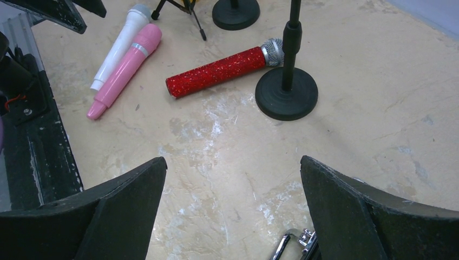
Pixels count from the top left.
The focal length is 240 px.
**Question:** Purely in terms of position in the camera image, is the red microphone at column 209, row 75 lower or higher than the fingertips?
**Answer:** higher

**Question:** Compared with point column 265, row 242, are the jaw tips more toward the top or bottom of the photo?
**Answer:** top

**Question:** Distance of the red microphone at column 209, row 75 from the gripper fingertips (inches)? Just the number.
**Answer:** 12.2

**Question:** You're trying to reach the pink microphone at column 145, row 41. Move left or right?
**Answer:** left

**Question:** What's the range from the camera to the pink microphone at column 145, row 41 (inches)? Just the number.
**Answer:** 19.0

